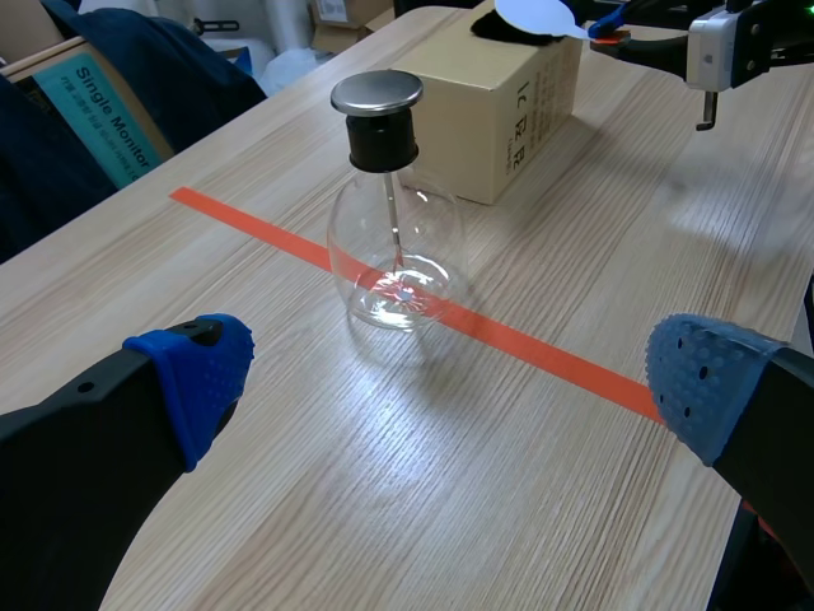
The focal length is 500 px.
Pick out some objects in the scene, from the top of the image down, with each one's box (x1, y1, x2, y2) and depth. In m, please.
- dark blue cloth: [0, 0, 265, 262], 0.506 m
- brown cardboard box: [393, 1, 581, 204], 0.368 m
- brown cardboard box: [312, 9, 394, 53], 2.228 m
- brown cardboard box: [0, 37, 173, 188], 0.526 m
- white plastic bag: [258, 48, 331, 97], 2.182 m
- clear glass bottle: [328, 70, 468, 330], 0.309 m
- orange tape strip: [170, 187, 663, 423], 0.308 m

